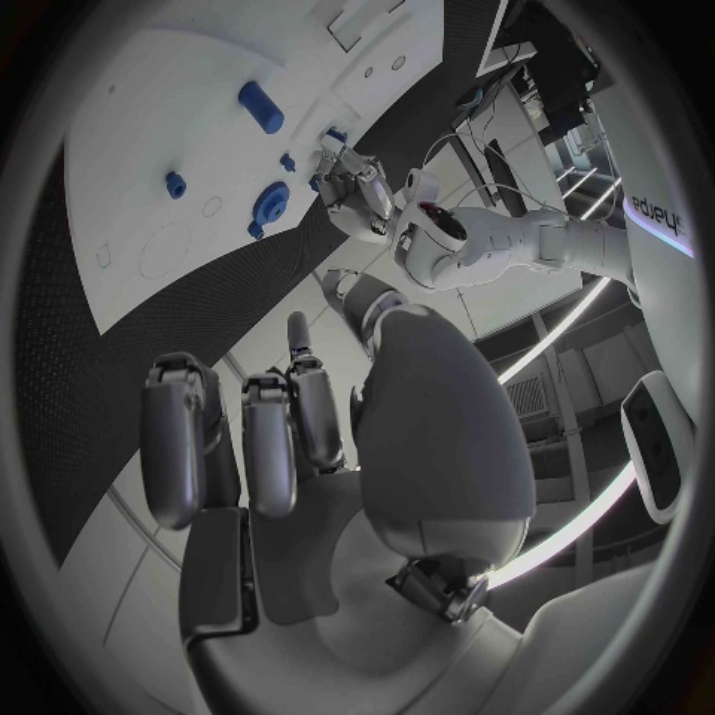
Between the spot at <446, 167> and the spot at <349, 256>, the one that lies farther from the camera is the spot at <349, 256>.
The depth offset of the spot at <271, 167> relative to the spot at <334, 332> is -1.25 metres.
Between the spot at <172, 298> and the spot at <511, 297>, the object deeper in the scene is the spot at <511, 297>.
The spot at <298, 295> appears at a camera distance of 1.39 metres.
